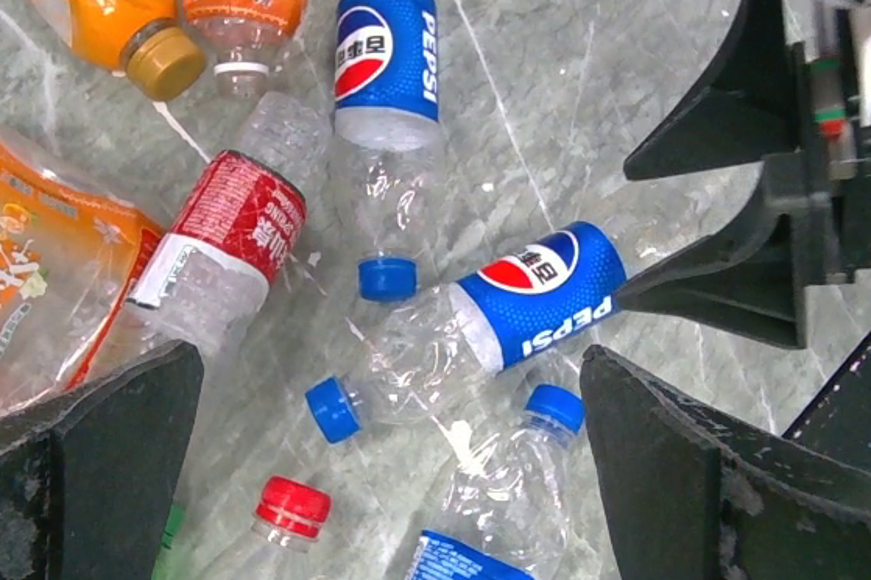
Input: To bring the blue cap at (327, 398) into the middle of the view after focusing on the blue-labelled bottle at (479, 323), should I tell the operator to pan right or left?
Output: Left
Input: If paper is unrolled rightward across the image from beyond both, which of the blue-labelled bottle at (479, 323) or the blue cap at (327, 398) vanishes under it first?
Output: The blue cap
